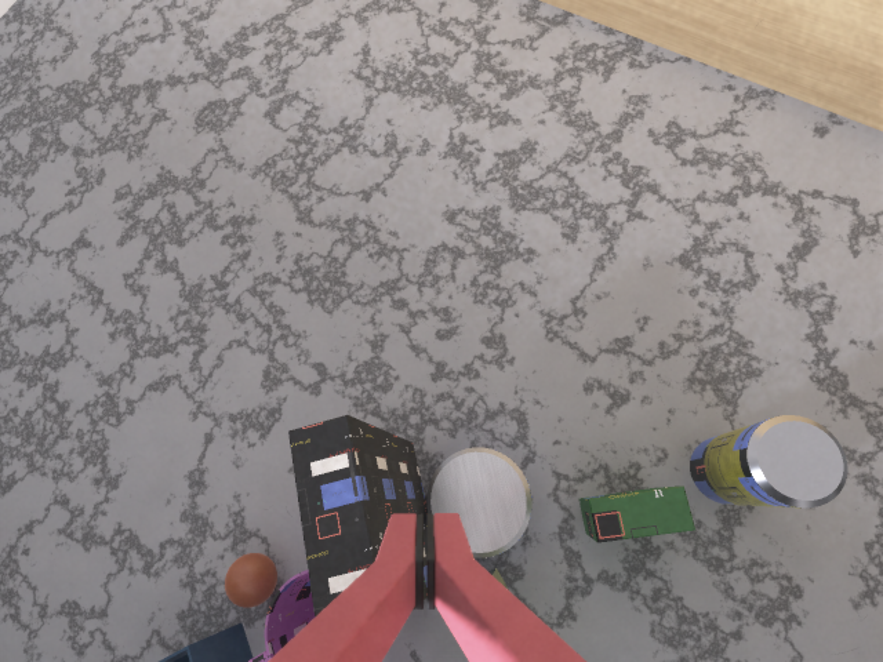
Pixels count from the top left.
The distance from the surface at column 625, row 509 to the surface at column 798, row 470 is 103 millimeters.
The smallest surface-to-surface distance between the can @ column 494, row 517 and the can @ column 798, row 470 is 130 millimeters.
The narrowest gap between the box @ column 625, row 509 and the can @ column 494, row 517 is 38 millimeters.
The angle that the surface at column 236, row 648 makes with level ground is 90°.
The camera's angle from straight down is 20°.
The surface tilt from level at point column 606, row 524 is 0°.
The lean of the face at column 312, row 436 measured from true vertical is 90°.
